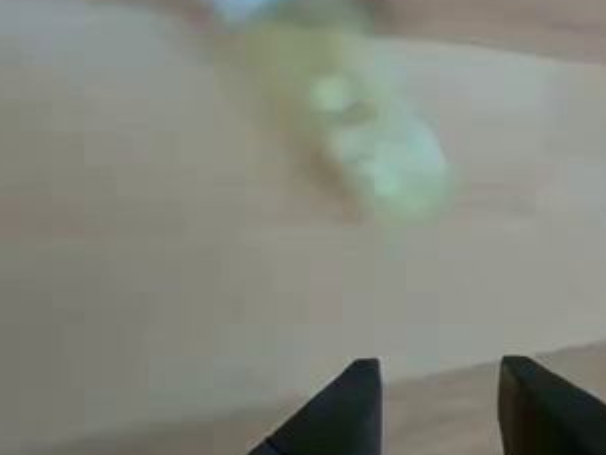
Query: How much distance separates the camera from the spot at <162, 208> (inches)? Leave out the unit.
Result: 5.7
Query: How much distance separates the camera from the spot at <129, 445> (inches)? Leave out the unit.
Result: 5.7
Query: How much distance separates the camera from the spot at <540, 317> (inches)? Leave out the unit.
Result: 7.6
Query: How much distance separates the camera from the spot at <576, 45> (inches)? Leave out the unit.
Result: 7.4
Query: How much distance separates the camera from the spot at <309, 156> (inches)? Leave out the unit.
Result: 6.2
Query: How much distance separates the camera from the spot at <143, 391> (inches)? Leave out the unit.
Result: 5.7
